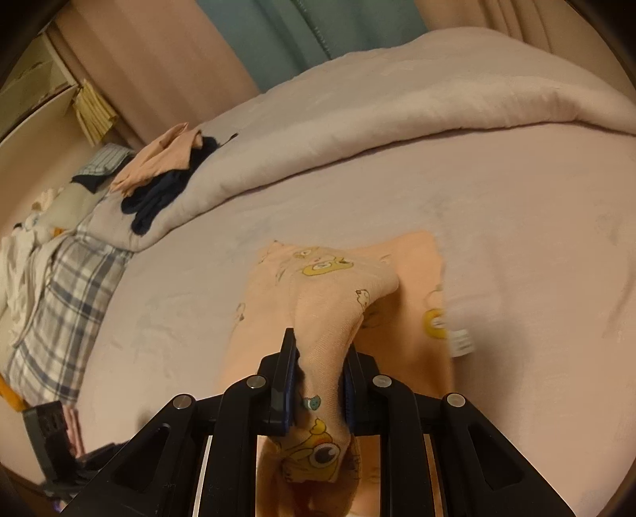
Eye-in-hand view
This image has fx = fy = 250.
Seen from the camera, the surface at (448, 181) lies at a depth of 236 mm.
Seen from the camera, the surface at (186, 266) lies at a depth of 409 mm.
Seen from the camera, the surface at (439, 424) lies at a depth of 60 mm.
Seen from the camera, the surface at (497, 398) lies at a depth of 112 mm.
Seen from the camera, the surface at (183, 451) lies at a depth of 45 mm.
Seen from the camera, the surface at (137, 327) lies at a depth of 391 mm.
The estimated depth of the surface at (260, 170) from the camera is 393 mm.
